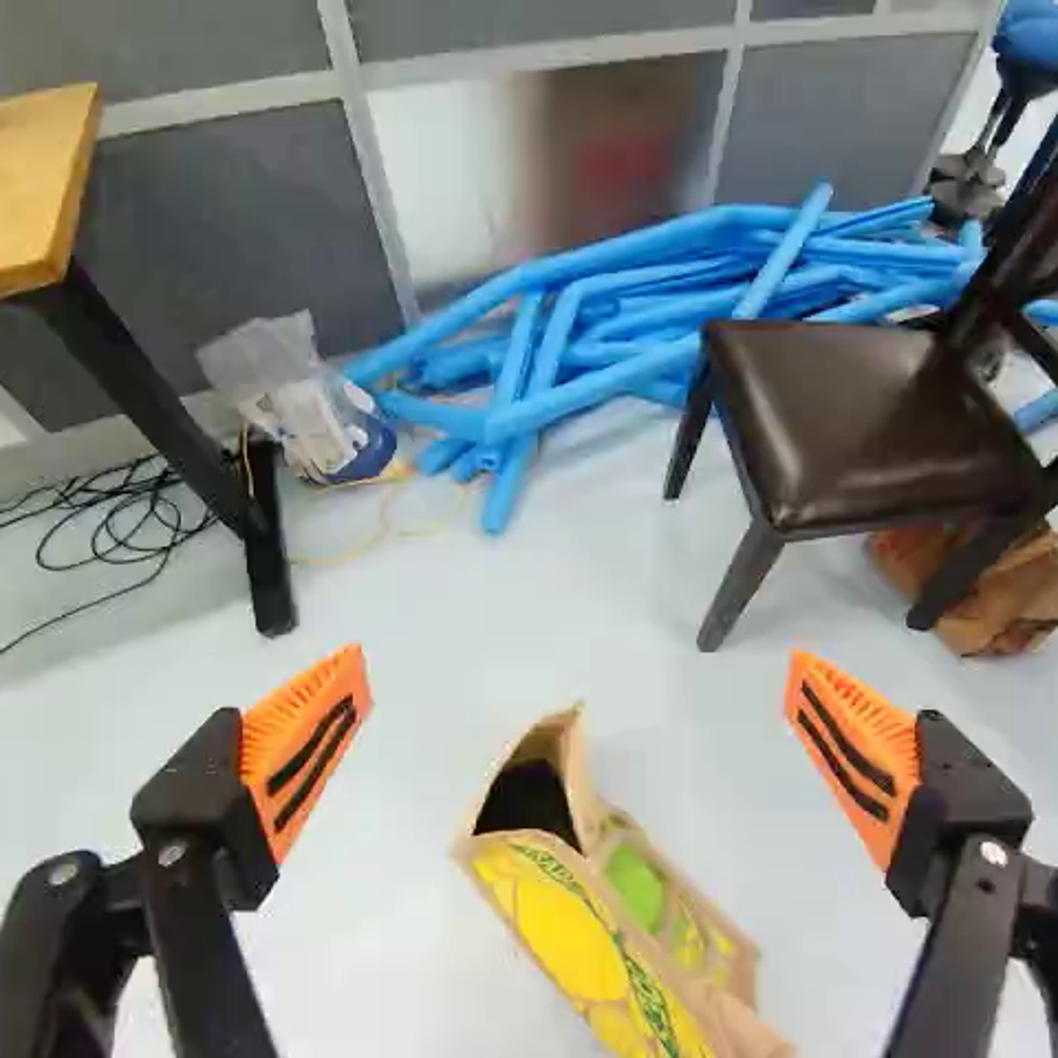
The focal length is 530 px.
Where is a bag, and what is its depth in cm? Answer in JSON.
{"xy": [651, 964], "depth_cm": 51.0}
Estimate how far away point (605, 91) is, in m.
1.11
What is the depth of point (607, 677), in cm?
98.1
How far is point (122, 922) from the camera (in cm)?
10.2
